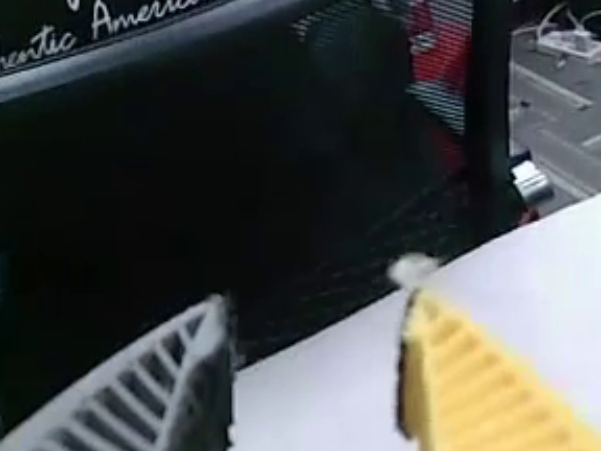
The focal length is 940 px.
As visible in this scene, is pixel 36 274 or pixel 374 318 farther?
pixel 36 274

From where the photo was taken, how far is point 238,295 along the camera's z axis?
70.5cm

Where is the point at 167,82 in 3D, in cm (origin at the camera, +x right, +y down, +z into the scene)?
(-7.6, -8.1, 53.2)

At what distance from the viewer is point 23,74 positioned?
0.484 meters

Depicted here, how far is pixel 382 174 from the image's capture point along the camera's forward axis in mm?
698

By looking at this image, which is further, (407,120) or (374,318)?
(407,120)

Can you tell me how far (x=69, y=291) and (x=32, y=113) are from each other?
0.624ft

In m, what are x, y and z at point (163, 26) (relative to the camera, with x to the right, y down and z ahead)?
(-0.073, -0.106, 0.492)

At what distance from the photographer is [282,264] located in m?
0.705

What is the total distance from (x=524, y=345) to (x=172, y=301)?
28.8 cm

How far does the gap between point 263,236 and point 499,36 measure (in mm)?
219

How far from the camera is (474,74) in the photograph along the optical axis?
678 millimetres

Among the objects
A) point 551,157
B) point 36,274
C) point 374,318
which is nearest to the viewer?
point 374,318

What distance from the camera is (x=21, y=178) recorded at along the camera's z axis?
55.9 cm

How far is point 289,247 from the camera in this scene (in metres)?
0.695

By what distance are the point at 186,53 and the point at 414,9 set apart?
0.169m

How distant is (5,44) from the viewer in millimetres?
791

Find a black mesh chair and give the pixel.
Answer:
[263,140]
